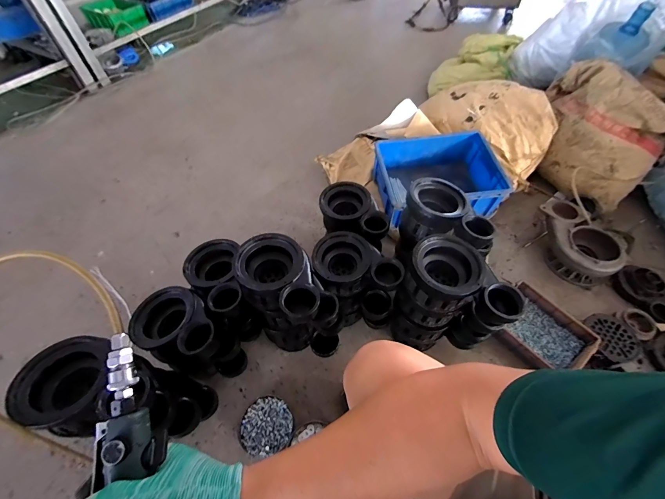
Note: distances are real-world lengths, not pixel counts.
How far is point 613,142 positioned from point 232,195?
139.8cm

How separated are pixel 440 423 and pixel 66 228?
1.29 metres

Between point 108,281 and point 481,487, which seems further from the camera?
point 108,281

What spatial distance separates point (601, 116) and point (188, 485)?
1438 millimetres

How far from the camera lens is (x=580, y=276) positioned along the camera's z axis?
0.96 metres

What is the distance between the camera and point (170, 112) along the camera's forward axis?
156.4 cm

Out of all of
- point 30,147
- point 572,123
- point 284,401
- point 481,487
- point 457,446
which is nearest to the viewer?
point 457,446

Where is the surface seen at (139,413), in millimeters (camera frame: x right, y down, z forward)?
(-176, 149, 277)

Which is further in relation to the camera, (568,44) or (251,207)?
(568,44)

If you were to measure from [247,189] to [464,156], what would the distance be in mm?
873

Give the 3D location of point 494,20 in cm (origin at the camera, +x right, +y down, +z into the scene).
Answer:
(113.5, -160.6, 213.4)

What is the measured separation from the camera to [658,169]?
1062 mm

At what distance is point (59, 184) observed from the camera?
1.15 metres

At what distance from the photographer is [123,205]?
1.14 meters

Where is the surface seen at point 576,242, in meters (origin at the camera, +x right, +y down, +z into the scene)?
(0.767, -0.023, 0.959)

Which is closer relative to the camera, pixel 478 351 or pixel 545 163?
pixel 478 351

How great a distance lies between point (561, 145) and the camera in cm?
111.7

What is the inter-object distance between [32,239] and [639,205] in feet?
6.92

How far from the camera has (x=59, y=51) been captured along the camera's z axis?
1.54 m

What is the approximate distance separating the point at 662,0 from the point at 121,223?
208.9cm

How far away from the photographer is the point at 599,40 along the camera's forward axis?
45.61 inches

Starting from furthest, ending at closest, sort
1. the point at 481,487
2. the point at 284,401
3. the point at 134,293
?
1. the point at 134,293
2. the point at 284,401
3. the point at 481,487

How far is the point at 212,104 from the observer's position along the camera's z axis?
1.62 meters
